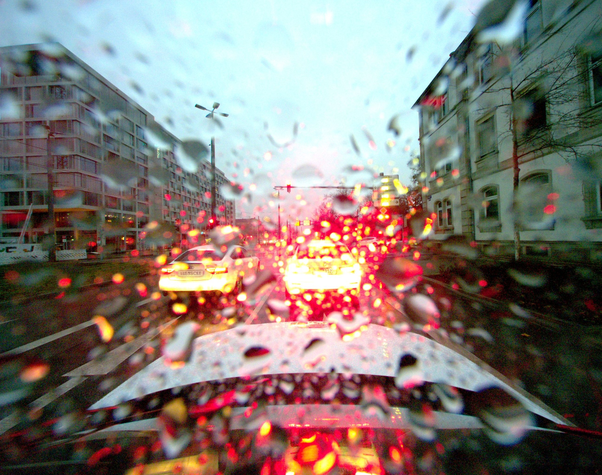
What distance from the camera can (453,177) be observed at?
14545 mm

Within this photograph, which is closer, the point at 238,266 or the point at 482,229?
the point at 238,266

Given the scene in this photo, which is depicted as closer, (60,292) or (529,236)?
(60,292)

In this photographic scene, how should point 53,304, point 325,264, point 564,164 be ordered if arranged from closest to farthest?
point 325,264 < point 53,304 < point 564,164

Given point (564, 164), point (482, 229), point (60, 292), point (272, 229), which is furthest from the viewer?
point (272, 229)

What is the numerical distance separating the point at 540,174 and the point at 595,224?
9.32 feet

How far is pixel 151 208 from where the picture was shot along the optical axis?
58.1m

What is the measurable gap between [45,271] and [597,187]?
26.1 meters

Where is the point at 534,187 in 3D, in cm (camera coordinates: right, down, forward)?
(990, -208, 974)

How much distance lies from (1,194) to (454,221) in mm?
76139

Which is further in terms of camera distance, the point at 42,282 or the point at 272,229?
the point at 272,229

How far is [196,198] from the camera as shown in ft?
254

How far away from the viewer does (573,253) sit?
8.18 meters

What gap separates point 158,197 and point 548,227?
230 ft

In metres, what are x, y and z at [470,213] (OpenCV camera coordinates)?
(9.63, -1.30, 13.15)

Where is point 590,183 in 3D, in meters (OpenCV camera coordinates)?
(9.76, -1.79, 7.70)

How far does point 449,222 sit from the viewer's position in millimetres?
15603

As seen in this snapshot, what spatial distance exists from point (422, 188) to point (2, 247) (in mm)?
43289

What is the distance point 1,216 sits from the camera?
44.4m

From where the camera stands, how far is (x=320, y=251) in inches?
197

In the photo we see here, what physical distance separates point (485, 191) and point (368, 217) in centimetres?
686

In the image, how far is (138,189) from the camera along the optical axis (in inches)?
2119

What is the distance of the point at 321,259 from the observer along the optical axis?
498cm
